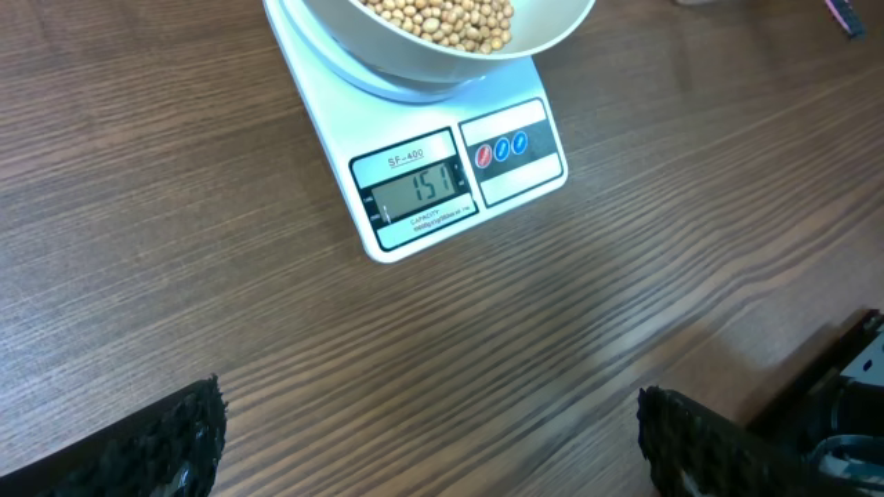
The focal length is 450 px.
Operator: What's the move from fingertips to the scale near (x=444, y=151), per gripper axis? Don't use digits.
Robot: zero centimetres to the right, one centimetre up and nineteen centimetres forward
